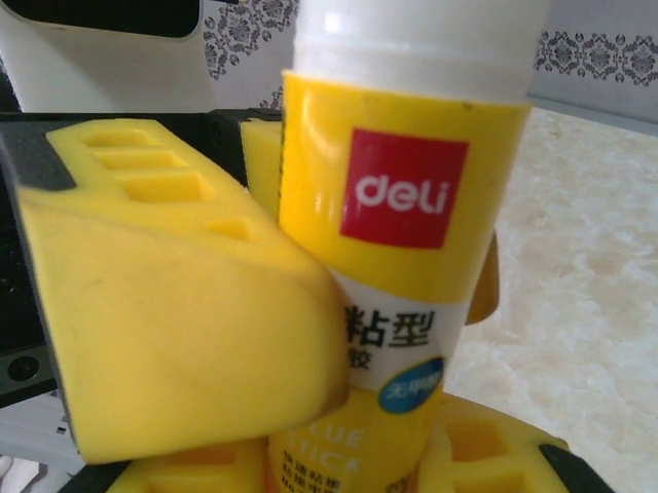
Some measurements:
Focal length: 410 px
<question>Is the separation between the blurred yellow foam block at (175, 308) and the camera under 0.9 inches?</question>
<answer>Nope</answer>
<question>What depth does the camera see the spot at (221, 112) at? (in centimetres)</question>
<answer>9.7</answer>
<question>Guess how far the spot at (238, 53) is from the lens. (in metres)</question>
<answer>0.586</answer>
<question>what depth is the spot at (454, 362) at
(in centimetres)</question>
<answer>46.6</answer>
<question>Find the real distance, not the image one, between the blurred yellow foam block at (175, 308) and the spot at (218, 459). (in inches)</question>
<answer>1.3</answer>
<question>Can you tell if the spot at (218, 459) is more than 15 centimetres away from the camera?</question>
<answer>Nope</answer>
